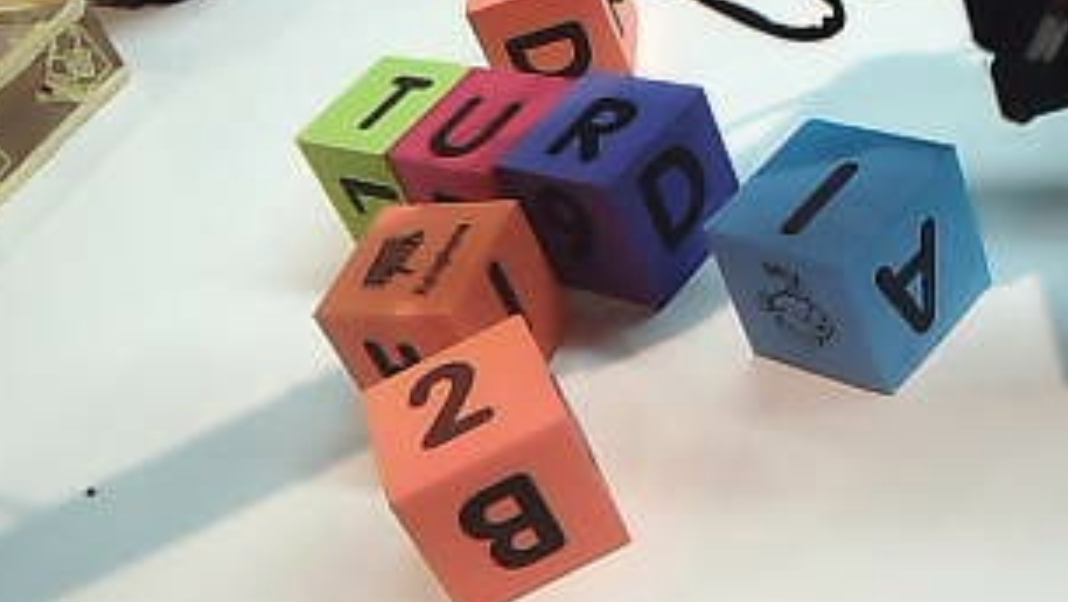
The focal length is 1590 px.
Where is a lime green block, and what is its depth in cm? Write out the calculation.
Location: (344, 145)
Opposite edges: (325, 189), (457, 68)
Span in the image = sqrt((457 - 325)**2 + (189 - 68)**2) = 179 px
Real span ~ 6.4 cm
Depth = focal length * real span / span in the image = 1590 * 6.4 / 179 = 56.8 cm
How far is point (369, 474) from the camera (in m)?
0.50
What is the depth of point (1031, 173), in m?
0.48
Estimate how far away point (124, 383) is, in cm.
58.7
